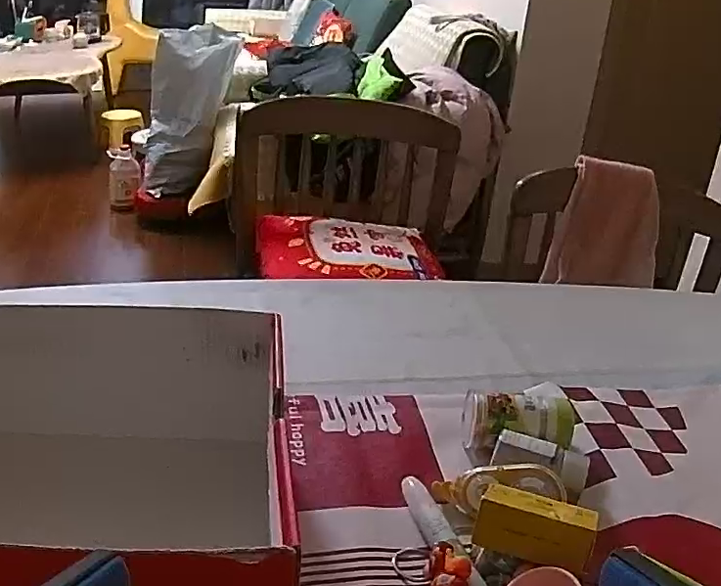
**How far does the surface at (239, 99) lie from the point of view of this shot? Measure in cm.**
The camera is 269.7 cm from the surface at (239, 99).

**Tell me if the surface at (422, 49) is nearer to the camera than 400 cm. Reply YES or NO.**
YES.

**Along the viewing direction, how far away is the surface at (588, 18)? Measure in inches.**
The depth is 87.0 in.

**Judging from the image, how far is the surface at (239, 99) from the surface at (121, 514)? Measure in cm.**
~243.8 cm

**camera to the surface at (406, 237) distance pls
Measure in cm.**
It's roughly 144.1 cm from the lens.

